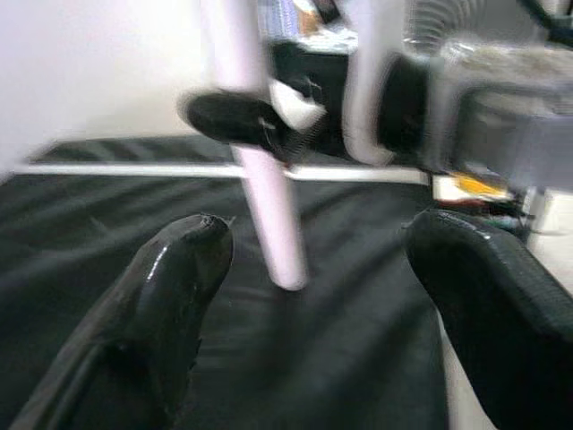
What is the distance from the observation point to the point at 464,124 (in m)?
0.147

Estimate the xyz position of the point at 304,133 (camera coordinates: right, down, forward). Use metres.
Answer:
(0.008, -0.038, 0.175)

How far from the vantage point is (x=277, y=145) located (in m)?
0.176

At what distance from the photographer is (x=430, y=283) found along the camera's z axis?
0.090m

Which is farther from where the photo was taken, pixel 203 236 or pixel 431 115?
pixel 431 115

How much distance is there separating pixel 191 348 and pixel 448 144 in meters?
0.131

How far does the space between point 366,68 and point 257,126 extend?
54mm

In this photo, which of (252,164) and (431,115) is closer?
(431,115)

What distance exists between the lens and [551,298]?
59 mm

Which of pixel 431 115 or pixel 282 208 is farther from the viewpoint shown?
pixel 282 208

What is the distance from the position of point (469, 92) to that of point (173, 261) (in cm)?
13.2

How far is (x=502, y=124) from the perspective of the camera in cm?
13.8

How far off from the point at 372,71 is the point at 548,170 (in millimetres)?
77

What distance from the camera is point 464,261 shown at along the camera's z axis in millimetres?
75

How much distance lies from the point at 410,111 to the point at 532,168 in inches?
2.06

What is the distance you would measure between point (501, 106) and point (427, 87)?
0.031 m

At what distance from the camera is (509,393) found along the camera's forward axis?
6.3 centimetres

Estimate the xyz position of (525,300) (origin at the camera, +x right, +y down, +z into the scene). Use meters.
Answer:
(0.039, 0.014, 0.060)

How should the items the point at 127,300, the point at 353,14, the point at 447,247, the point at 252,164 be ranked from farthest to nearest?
1. the point at 252,164
2. the point at 353,14
3. the point at 447,247
4. the point at 127,300

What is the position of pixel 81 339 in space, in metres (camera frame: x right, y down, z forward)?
(-0.034, 0.020, 0.059)

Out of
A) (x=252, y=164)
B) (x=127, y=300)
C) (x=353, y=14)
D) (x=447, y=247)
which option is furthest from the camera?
(x=252, y=164)

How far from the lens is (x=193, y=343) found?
0.255 ft

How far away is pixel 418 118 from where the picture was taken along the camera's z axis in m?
0.159
